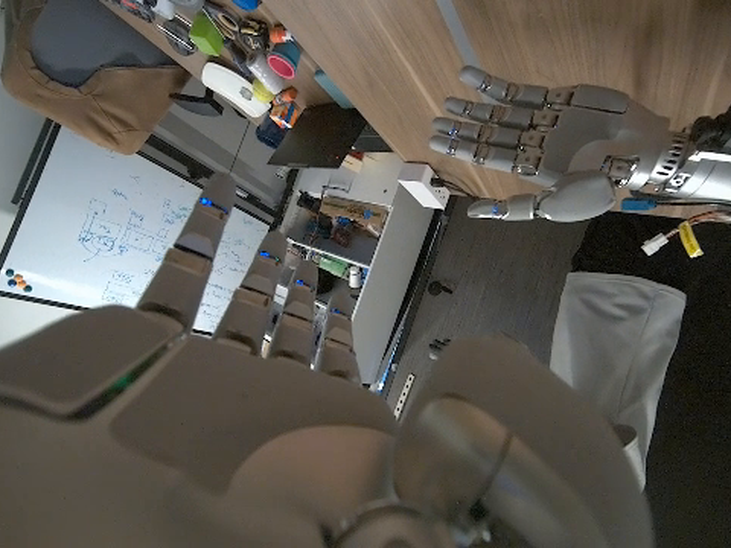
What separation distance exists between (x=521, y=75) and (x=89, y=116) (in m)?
1.507

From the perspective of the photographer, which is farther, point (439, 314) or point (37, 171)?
point (439, 314)

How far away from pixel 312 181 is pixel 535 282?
4.646ft

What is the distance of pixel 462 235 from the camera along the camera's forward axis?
2.038 metres

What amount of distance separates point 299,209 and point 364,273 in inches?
28.82

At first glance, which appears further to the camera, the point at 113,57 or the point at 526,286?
the point at 526,286

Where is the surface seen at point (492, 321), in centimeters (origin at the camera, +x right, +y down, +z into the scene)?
(67.2, 23.8, 182.5)

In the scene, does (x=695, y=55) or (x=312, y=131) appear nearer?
(x=695, y=55)

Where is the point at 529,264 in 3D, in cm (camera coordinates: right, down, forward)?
(84.2, -4.6, 178.8)

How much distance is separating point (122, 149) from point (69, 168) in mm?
329

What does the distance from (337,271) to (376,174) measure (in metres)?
0.602

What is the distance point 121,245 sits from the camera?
1.641m

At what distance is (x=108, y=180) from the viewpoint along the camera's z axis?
155.6 cm

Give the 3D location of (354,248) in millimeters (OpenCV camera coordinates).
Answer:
(-80, -149, 2186)

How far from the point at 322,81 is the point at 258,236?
1.546m

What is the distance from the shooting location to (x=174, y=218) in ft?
5.865

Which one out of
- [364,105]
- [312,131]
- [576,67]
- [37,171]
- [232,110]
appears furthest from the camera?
[232,110]

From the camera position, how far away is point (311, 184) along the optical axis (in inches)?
86.85

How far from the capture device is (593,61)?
0.405 meters

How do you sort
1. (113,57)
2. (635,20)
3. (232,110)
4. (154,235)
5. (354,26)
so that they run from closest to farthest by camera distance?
(635,20) < (354,26) < (113,57) < (154,235) < (232,110)

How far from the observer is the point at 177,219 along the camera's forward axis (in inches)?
70.85

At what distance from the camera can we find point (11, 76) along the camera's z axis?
1.063 m

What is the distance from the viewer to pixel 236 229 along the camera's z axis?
6.780ft
